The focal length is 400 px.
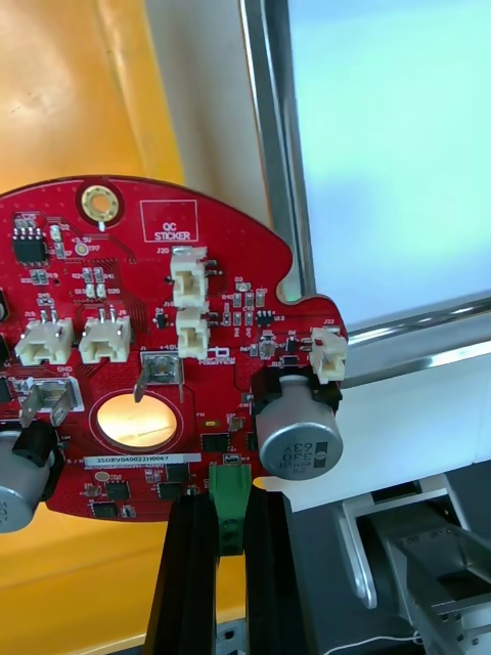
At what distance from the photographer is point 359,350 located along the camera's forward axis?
0.285 metres

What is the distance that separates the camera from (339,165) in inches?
9.43

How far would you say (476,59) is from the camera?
0.225 meters

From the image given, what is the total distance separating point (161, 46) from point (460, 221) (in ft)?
0.698

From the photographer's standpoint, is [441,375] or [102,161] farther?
[441,375]

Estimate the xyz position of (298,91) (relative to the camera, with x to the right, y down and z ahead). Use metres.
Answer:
(0.034, -0.124, 0.219)

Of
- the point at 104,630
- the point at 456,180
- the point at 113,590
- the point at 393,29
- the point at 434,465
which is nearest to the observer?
the point at 393,29

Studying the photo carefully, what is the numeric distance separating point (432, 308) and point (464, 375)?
78 mm

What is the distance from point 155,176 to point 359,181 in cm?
13.7

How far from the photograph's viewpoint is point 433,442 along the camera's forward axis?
36.0 centimetres

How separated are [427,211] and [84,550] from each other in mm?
387

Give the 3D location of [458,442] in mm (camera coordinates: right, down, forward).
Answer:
(205, 115, 365)

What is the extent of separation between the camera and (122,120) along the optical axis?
214 mm

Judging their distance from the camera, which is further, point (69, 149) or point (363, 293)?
point (363, 293)

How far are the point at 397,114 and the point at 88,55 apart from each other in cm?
17.2

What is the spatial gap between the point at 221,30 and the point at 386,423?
30.5cm

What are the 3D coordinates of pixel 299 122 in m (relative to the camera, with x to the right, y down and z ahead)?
(0.036, -0.110, 0.226)

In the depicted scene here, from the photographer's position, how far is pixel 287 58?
8.28 inches

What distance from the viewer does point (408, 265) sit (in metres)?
0.276

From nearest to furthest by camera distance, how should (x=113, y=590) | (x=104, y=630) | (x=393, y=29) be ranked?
(x=393, y=29) → (x=104, y=630) → (x=113, y=590)

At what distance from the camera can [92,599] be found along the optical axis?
337mm

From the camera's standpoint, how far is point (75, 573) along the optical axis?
356 millimetres

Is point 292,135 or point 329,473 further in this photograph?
point 329,473
